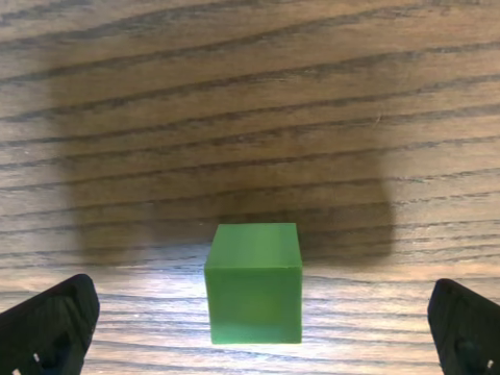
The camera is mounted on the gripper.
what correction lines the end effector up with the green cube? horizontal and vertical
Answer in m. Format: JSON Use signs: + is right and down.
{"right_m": -0.002, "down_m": -0.013}

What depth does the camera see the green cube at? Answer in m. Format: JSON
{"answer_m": 0.093}

